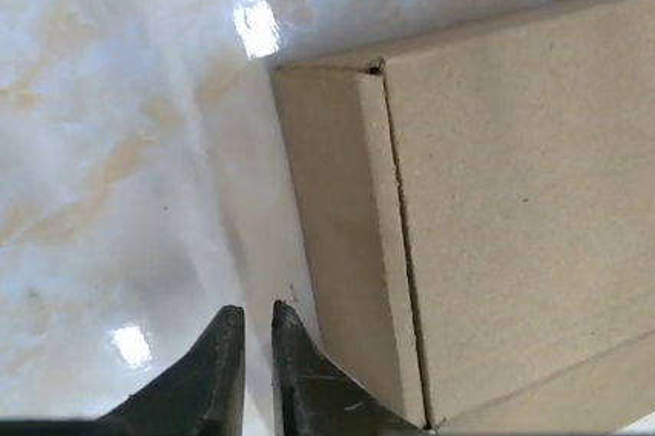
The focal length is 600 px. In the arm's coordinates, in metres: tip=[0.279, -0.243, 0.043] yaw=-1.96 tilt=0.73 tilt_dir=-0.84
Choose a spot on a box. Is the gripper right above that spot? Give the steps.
Box: pixel (516, 180)
Spot straight below the gripper: (221, 286)
Error right in the picture ≈ 0.055 m
Error up in the picture ≈ 0.034 m
Picture right, in the arm's axes = (cos(yaw), sin(yaw)) = (cos(-1.96), sin(-1.96)) = (-0.379, -0.925)
Picture up, in the arm's axes = (-sin(yaw), cos(yaw)) = (0.925, -0.379)
Move = error right × picture right + error up × picture up = 0.055 × (-0.379, -0.925) + 0.034 × (0.925, -0.379) = (0.011, -0.064) m
Target = tip + move = (0.279, -0.243) + (0.011, -0.064) = (0.290, -0.307) m
Distance to move = √(0.011² + (-0.064)²) = 0.065 m
Lined up (within 0.02 m)? 0.065 ≥ 0.02, so no
